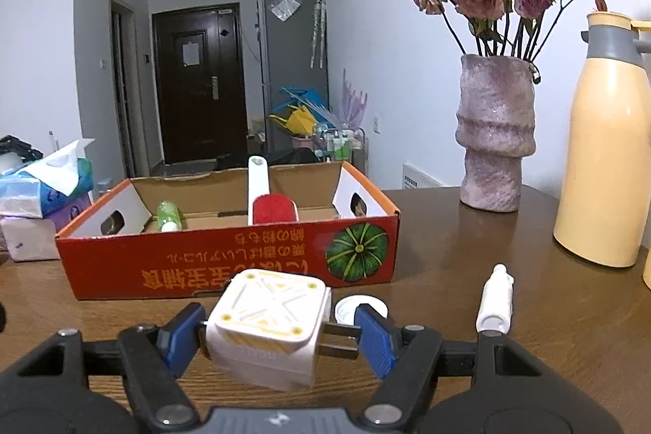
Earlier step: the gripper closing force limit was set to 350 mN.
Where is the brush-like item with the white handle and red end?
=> It is in the open red cardboard box on the table.
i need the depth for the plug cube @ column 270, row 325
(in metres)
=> ~0.116 metres.
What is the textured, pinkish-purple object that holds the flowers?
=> It is a vase.
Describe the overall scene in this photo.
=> A gripper is holding a white block-shaped object above a brown wooden table indoors. An open cardboard box, a small white bottle, a vase and a pitcher stand on the table. A dark door and some clutter are visible in the background.
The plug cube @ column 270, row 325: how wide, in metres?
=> ~0.038 metres.
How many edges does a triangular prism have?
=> Nine edges
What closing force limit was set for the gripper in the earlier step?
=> 350 mN
